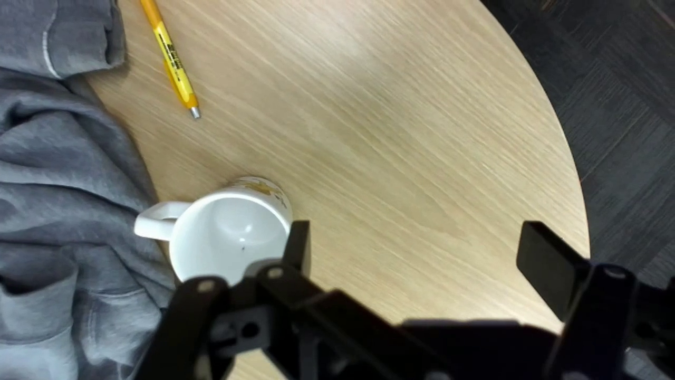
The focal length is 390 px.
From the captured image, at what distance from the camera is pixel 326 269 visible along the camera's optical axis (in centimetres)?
40.3

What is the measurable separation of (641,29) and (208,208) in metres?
1.314

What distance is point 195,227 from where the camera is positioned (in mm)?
316

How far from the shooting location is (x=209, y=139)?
0.359 m

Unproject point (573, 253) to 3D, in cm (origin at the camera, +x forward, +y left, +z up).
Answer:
(12.9, -7.8, -2.0)

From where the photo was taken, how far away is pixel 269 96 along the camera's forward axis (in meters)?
0.352

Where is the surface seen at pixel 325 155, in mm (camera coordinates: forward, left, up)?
(370, 14, 34)

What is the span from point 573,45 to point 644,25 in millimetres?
205

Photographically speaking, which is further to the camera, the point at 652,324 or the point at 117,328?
the point at 117,328

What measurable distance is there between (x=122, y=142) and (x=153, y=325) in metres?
0.164

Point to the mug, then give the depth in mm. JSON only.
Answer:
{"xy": [227, 238], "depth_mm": 376}

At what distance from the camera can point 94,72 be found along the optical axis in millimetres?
337

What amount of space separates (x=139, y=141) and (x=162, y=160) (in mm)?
26

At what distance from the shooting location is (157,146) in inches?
14.11

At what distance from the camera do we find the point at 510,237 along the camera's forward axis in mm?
405

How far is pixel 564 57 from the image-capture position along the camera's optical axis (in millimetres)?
1104

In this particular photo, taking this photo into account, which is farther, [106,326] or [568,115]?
[568,115]

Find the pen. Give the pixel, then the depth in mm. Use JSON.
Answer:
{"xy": [173, 60], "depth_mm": 330}

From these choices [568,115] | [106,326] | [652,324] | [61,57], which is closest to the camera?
[652,324]
